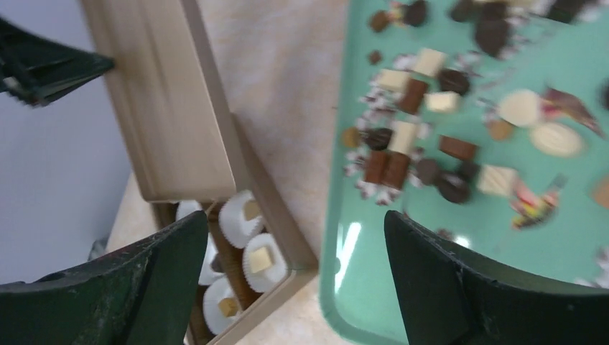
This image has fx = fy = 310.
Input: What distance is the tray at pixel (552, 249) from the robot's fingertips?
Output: 232 mm
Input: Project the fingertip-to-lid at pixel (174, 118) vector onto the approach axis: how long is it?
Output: 174 mm
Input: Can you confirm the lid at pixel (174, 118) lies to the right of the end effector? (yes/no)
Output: no
